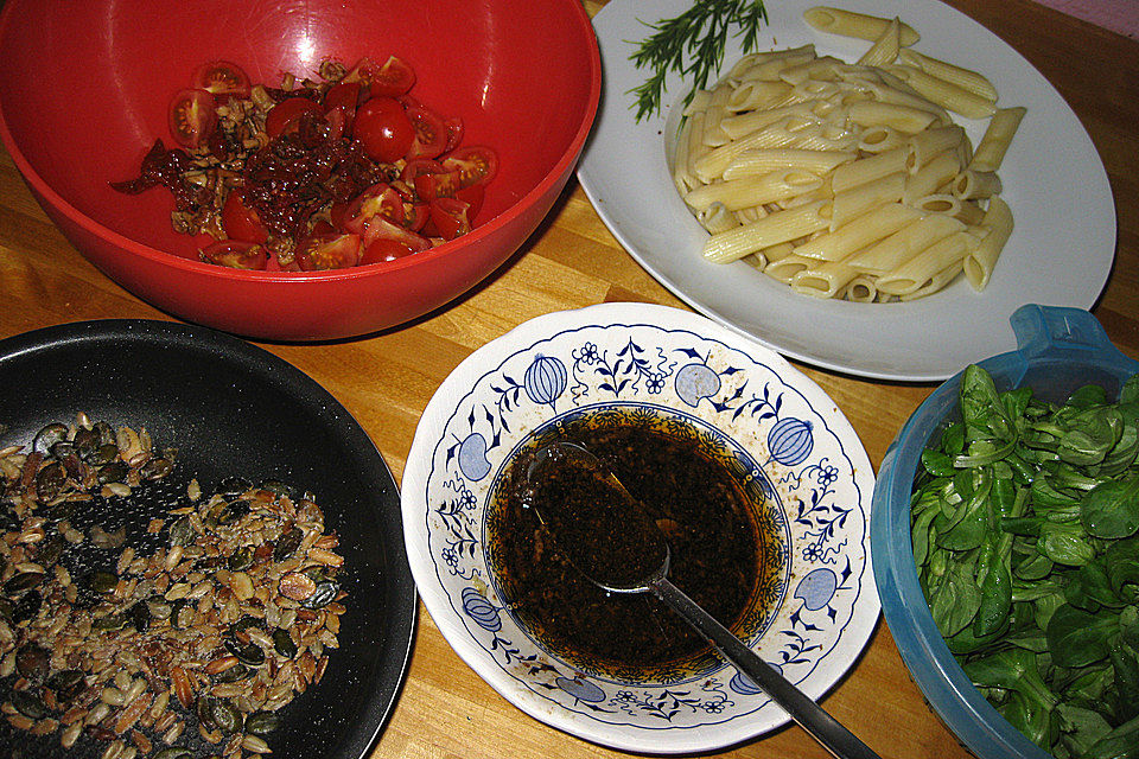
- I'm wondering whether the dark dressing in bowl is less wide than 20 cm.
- yes
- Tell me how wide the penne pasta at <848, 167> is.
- roughly 14.9 cm
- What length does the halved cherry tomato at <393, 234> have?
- roughly 2.9 cm
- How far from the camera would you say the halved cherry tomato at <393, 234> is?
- roughly 43.4 cm
